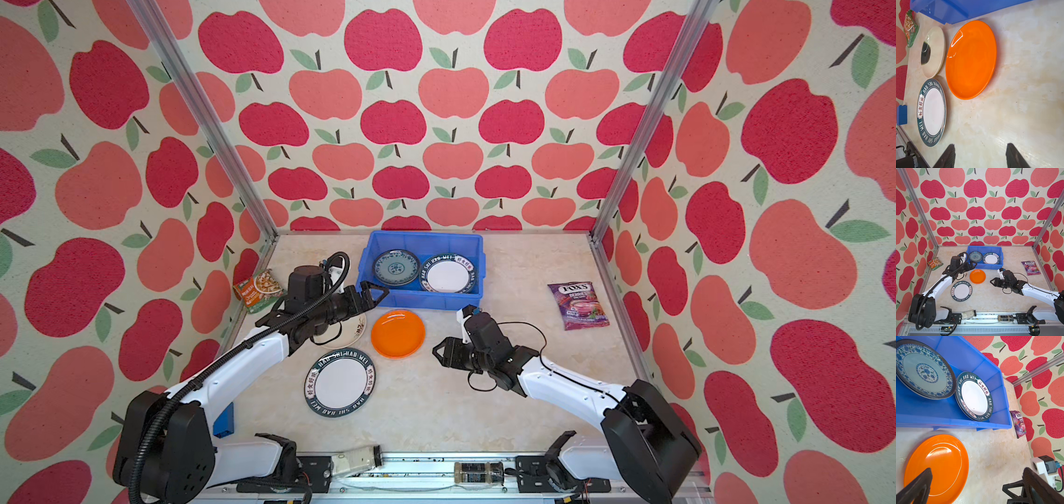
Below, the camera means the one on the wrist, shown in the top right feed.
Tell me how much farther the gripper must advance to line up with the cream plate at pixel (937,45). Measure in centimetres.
The cream plate at pixel (937,45) is 29.8 centimetres ahead.
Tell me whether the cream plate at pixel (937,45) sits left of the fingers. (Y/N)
Y
